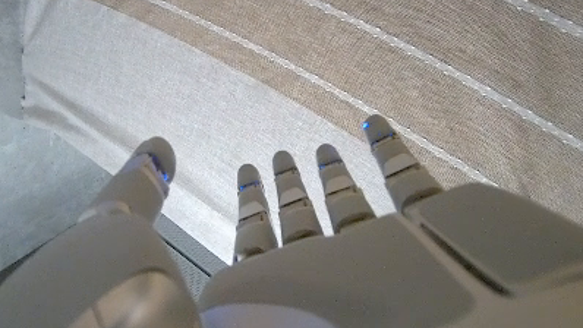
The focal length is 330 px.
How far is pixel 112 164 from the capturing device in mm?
895

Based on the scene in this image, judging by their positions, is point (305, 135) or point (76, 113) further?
point (76, 113)

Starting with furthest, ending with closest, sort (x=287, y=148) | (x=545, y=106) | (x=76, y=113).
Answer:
(x=76, y=113), (x=287, y=148), (x=545, y=106)

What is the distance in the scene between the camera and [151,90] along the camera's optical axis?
75.8 centimetres

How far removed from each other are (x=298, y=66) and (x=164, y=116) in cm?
36.2

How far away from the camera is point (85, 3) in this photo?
0.746 meters

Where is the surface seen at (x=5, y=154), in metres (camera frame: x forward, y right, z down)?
(1.014, -1.022, -0.030)

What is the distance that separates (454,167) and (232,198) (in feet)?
1.498

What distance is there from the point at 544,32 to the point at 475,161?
0.613 ft

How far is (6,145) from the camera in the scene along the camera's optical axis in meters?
1.003

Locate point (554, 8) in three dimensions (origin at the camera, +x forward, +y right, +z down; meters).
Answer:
(0.496, 0.344, -0.193)

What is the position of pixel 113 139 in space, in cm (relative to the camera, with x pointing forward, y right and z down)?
(85.9, -50.9, -6.3)

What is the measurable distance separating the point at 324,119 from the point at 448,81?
0.206 m

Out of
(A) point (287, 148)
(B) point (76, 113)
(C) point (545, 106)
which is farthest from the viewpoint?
(B) point (76, 113)

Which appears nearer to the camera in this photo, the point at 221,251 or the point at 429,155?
the point at 429,155

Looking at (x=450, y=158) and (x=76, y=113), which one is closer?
(x=450, y=158)

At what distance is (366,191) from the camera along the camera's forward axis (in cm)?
66.2

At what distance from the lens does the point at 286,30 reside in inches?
24.01

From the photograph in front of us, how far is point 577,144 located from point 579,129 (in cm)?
2.0

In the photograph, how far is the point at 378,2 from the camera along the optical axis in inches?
21.75

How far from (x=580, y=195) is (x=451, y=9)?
0.315 metres

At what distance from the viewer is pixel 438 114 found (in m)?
0.581

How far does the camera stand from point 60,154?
4.073 feet
